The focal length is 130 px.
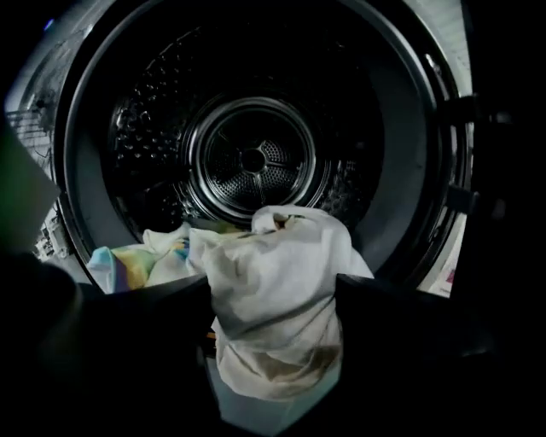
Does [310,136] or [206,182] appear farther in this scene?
[206,182]

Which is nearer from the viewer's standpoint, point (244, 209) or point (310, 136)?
point (310, 136)

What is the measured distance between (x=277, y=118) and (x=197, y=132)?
0.299m

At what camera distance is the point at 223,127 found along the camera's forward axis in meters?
0.416

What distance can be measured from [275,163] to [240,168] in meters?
0.139

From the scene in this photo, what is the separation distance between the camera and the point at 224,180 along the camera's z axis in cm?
49.1

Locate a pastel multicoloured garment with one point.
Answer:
(129, 257)

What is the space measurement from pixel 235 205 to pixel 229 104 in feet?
1.258

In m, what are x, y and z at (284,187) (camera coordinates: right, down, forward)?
(0.039, -0.097, 0.502)

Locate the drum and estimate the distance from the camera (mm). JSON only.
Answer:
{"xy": [252, 159], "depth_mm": 479}

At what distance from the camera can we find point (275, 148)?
1.523 ft

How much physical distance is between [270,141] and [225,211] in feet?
1.076

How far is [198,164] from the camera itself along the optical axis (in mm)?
440

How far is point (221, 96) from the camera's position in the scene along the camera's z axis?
1.097 feet

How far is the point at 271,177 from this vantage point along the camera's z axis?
0.498 meters

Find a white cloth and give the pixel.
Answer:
(274,291)

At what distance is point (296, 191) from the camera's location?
1.619 ft

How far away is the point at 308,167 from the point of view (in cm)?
46.4

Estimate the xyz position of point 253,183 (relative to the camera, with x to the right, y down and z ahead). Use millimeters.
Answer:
(-82, -112, 504)
